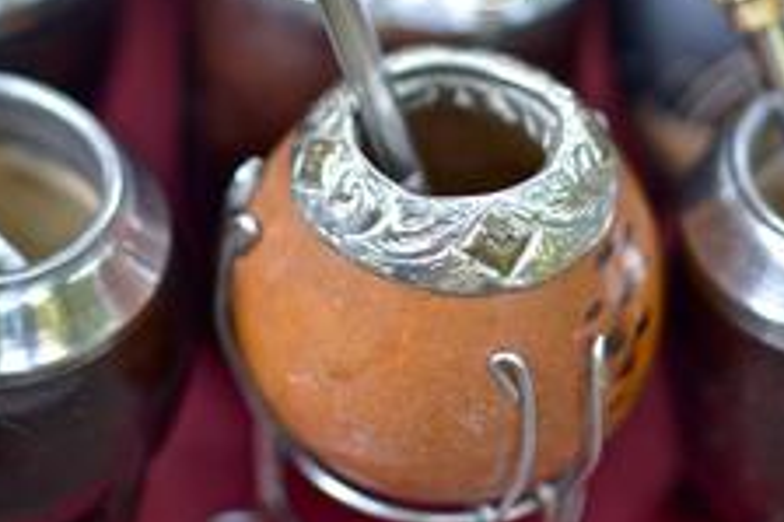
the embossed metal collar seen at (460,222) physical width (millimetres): 58
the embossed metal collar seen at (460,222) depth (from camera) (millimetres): 814
